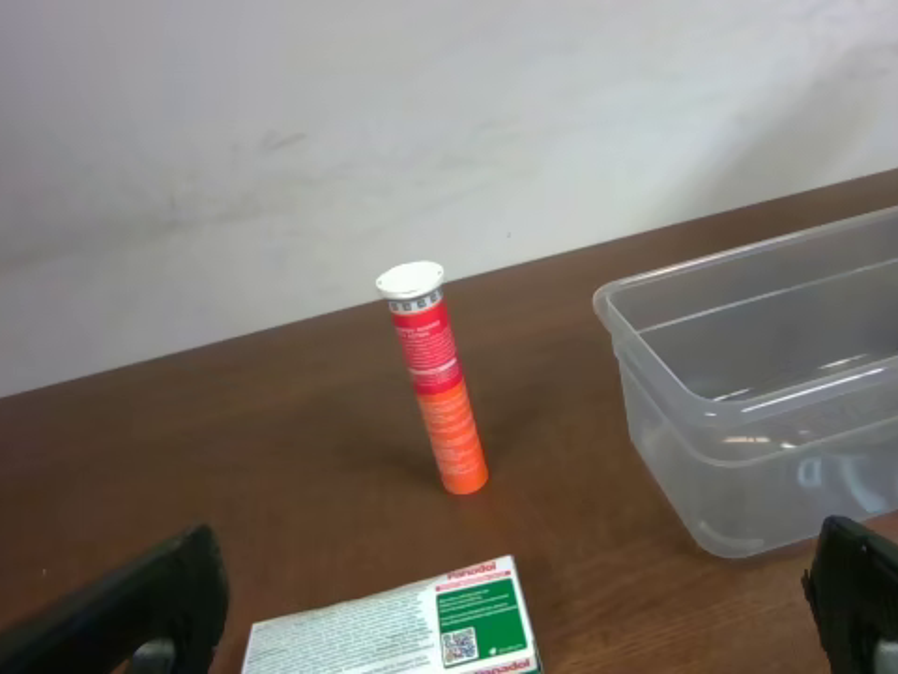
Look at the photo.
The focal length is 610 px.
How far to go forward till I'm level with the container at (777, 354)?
27.0 centimetres
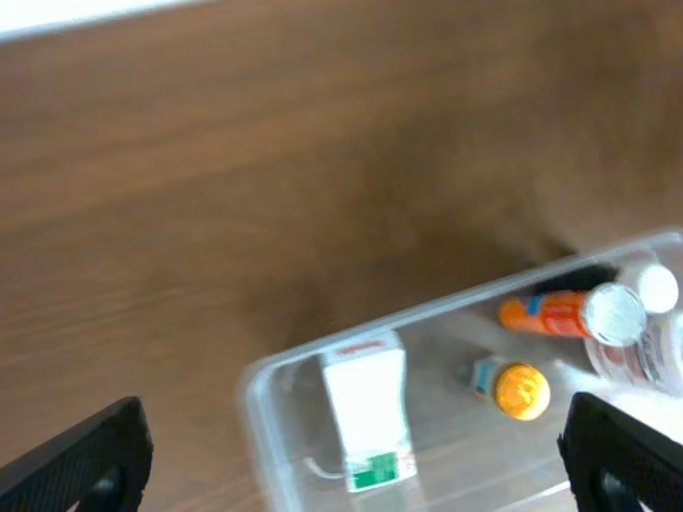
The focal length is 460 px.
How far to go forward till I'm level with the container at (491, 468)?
19.5 centimetres
